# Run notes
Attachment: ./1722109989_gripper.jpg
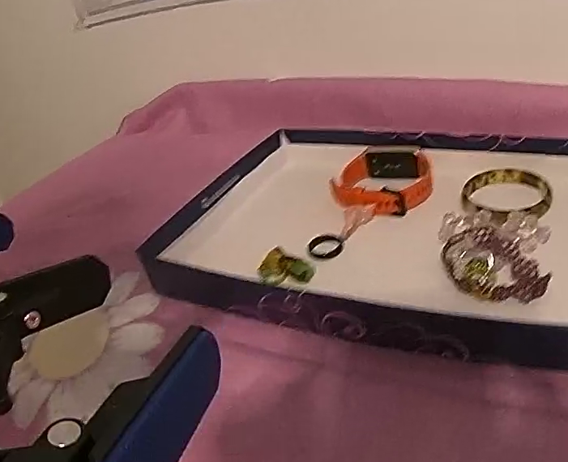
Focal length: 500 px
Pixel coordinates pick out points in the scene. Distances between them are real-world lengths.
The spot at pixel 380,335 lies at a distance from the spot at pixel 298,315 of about 4.4 centimeters.
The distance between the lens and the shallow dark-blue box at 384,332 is 22.9 centimeters.
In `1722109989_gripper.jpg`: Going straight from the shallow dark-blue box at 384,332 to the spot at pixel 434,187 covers 15.3 centimeters.
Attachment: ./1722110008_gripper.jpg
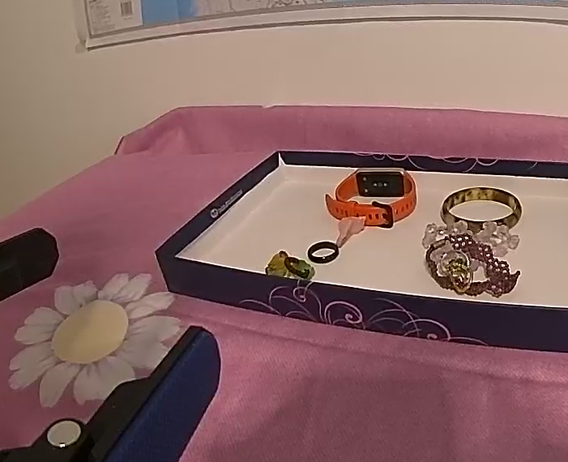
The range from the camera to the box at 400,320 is 26.6 centimeters.
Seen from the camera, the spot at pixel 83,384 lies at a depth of 28.0 centimeters.
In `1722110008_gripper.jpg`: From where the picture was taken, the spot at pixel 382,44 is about 48.3 centimeters away.
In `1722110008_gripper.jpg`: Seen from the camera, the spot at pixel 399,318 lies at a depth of 26.6 centimeters.
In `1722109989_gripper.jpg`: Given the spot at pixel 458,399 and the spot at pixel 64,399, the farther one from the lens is the spot at pixel 64,399.
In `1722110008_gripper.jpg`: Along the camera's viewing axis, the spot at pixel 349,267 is 34.1 centimeters out.
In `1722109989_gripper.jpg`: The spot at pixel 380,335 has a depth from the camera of 23.2 centimeters.
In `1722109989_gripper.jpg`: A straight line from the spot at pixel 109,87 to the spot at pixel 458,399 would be 69.7 centimeters long.
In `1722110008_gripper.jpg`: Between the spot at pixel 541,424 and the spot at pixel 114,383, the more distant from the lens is the spot at pixel 114,383.
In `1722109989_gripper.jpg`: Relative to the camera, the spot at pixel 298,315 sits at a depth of 25.3 centimeters.
